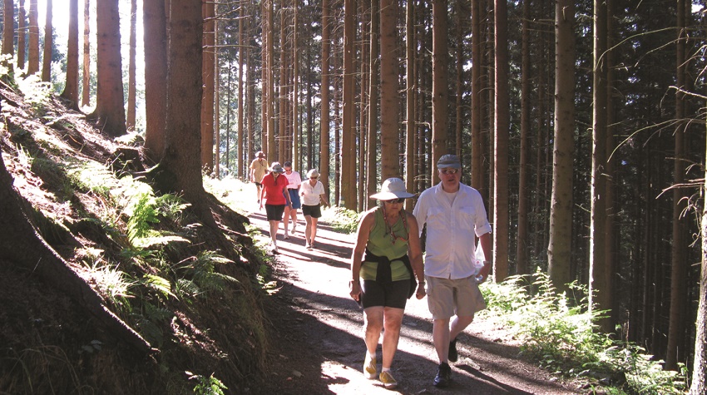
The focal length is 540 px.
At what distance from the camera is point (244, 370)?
4.95m

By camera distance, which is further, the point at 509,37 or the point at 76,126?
the point at 509,37

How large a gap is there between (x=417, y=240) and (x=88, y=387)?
332 cm

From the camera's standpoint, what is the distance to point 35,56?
19.7 meters

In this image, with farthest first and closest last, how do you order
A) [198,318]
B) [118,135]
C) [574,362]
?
[118,135]
[574,362]
[198,318]

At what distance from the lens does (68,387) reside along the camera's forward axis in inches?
118

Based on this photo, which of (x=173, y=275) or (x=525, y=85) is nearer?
(x=173, y=275)

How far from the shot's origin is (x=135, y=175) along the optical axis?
25.5ft

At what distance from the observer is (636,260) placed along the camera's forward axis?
25250mm

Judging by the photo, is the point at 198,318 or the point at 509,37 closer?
the point at 198,318

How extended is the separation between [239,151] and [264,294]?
33.7m

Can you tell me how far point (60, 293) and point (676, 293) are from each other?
663 inches

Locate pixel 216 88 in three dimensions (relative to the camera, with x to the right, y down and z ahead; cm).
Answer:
(-991, -789, 3916)

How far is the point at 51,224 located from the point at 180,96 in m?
4.06

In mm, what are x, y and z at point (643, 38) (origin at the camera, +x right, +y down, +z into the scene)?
(10166, -5572, 18953)

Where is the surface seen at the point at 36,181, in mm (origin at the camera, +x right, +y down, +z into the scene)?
(-2977, -148, 5070)

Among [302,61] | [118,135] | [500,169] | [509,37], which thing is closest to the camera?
[118,135]

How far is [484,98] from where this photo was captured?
22812 mm

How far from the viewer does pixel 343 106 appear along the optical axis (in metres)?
22.8

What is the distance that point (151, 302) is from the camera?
4.39 metres

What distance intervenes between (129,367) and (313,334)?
4.09 m

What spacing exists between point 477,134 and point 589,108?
6.71 meters

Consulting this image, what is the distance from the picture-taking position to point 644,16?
731 inches
